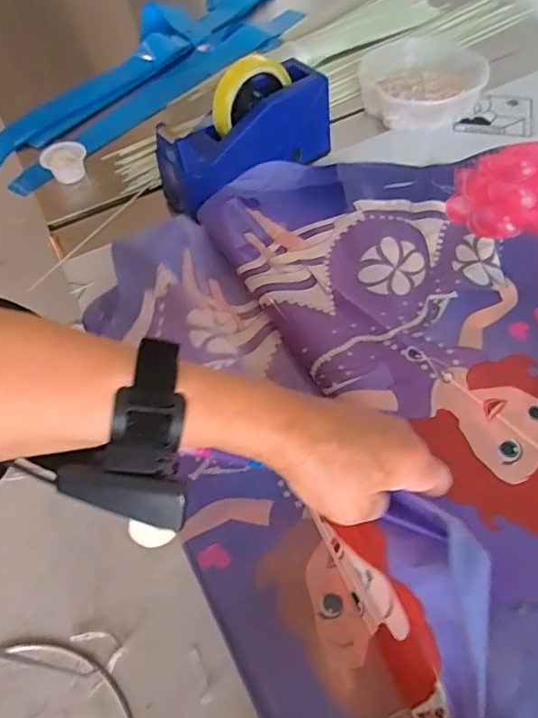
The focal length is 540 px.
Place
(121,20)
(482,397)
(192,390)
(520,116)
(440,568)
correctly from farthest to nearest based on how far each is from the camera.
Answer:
(121,20) > (520,116) > (482,397) > (440,568) > (192,390)

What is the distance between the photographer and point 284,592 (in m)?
0.380

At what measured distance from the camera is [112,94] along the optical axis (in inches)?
29.58

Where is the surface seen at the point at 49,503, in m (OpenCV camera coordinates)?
(-0.352, 0.232, 0.862)

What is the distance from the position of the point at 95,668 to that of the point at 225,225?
0.640 m

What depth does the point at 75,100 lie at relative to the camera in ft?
2.392

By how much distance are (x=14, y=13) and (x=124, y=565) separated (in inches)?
42.27

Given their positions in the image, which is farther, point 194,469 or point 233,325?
point 233,325

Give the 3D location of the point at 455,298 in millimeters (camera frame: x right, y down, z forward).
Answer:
(178, -57, 511)

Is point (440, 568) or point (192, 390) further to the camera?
point (440, 568)

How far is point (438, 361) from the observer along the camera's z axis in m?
0.459

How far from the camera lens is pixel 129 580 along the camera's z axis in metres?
0.824

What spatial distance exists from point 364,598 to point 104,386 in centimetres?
22.8

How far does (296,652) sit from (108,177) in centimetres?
56.3

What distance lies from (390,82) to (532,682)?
68.1cm

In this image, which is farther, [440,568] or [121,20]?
[121,20]

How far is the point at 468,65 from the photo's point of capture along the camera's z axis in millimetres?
704

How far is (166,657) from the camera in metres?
0.761

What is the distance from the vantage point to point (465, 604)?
28.5 centimetres

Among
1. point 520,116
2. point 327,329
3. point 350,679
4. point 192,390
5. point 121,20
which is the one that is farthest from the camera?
point 121,20

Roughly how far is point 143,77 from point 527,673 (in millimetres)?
819

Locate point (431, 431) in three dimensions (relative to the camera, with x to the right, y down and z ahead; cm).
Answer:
(12.7, 5.7, 41.9)

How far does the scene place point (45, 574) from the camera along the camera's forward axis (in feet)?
2.697
